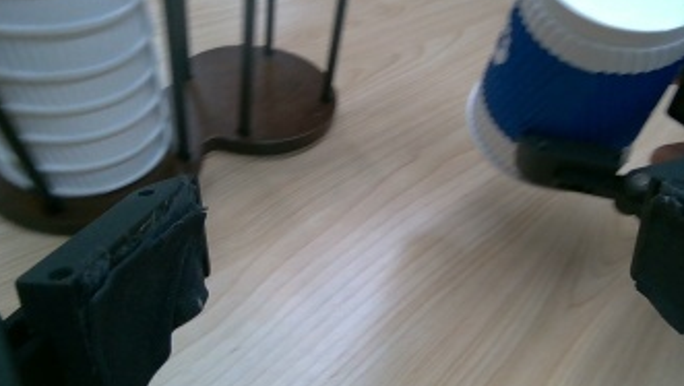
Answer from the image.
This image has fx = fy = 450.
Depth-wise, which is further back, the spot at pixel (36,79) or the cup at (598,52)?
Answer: The spot at pixel (36,79), it's more distant.
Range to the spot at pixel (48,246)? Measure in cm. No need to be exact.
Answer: Close to 21 cm.
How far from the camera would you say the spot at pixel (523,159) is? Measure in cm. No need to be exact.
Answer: Its depth is about 18 cm.
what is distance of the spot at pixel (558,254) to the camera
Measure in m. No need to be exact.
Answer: Depth: 0.26 m.
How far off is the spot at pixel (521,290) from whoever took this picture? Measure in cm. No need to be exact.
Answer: I'd say 24 cm.
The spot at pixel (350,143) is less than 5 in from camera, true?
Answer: no
